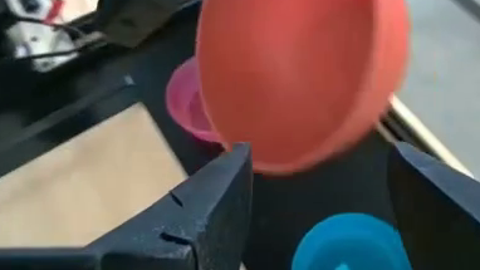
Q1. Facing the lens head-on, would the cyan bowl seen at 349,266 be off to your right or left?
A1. left

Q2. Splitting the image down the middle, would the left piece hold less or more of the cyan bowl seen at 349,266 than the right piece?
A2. less

